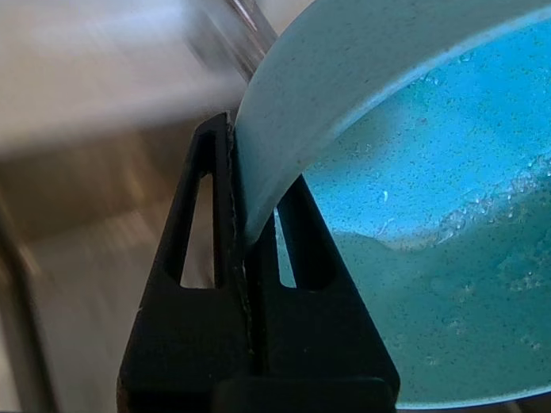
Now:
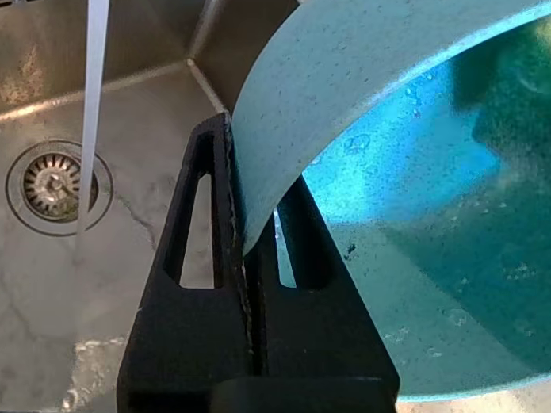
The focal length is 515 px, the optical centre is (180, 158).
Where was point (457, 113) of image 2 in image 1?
moved
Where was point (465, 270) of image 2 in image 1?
moved
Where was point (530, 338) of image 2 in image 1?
moved
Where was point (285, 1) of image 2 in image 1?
hidden
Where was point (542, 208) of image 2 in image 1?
moved
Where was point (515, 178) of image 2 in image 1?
moved
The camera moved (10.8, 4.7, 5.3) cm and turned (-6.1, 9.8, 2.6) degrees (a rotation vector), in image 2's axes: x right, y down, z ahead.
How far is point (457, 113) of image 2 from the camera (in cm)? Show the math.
In image 1: it moved, so can't triangulate
Depth by eye ≈ 15.7 cm
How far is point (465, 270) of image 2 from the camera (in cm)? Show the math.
In image 1: it moved, so can't triangulate
Depth by eye ≈ 16.4 cm
